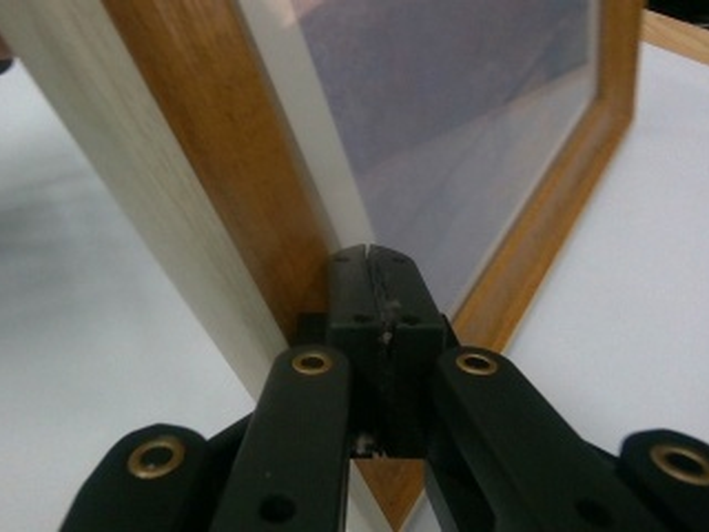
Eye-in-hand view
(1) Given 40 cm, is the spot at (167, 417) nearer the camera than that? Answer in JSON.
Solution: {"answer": true}
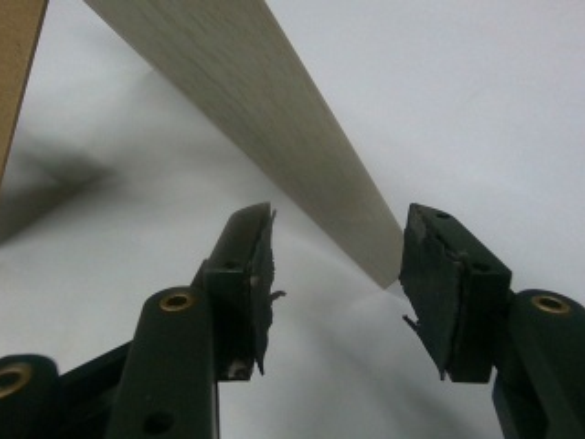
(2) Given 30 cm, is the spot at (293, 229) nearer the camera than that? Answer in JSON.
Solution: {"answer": true}
